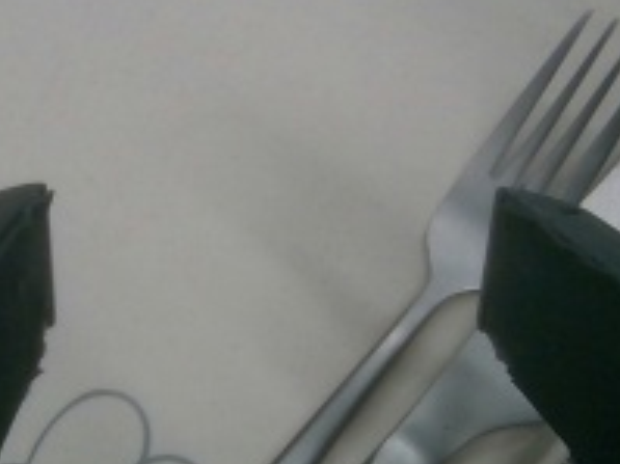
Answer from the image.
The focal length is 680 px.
For point (366, 443) versus point (241, 17), closer to the camera is point (366, 443).
The camera depth at point (387, 263) is 16 cm.
Point (384, 160) has a depth from the camera of 17 cm.
Point (366, 443) and point (384, 160) sit about 7 cm from each other.
The distance from the camera to point (57, 459) is 16 cm.
The depth of point (422, 350) is 16 cm.
The distance from the camera to point (546, 175) is 16 cm.
The Euclidean distance from point (422, 350) to point (57, 459) measures 9 cm.
